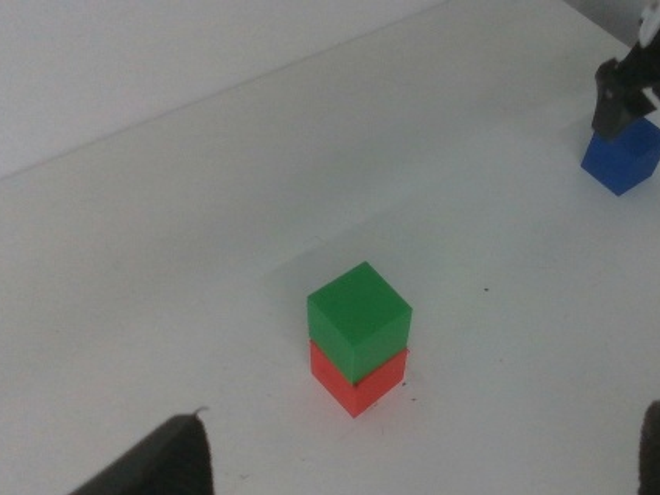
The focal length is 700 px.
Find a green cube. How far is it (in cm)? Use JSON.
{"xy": [359, 311], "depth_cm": 44.9}
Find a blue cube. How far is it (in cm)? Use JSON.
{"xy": [621, 160], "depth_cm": 65.1}
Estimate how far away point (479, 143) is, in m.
0.713
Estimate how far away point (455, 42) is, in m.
0.809
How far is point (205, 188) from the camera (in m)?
0.661
